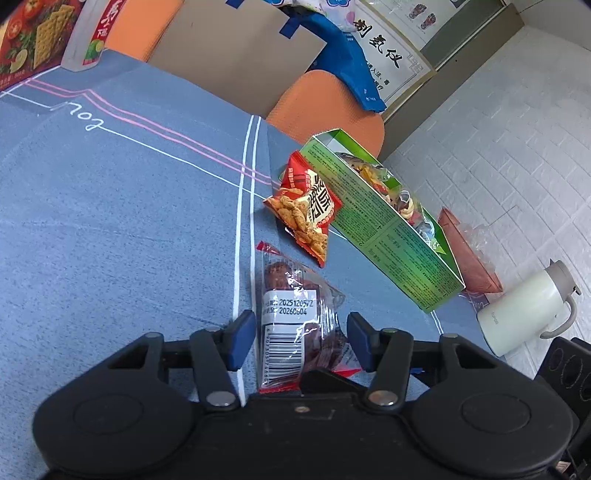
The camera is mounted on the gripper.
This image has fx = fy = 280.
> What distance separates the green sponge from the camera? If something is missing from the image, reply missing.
missing
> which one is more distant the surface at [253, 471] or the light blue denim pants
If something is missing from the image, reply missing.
missing
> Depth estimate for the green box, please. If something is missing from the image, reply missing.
32.1cm
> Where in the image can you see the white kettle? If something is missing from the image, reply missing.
[528, 310]
